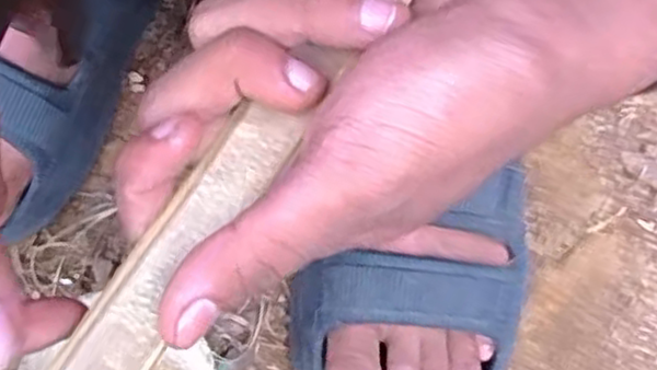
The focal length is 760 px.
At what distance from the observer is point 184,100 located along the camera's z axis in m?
0.20

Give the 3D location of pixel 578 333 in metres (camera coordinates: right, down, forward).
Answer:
(0.138, 0.086, 0.460)

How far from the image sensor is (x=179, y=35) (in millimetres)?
461

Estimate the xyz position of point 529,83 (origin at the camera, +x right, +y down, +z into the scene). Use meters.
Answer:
(0.044, -0.022, 0.187)

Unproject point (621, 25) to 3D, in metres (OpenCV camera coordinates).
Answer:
(0.069, -0.038, 0.206)

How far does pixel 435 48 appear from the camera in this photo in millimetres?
183

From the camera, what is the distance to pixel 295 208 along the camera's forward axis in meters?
0.18

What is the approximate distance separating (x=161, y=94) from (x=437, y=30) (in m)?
0.07

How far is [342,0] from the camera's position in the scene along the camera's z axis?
20.1cm

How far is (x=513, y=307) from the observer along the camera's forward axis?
40.5 centimetres

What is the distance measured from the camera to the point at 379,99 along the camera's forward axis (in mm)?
179

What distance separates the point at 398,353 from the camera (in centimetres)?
39.3

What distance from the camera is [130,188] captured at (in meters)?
0.20

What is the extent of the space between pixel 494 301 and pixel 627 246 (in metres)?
0.13

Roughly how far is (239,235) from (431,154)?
48 millimetres
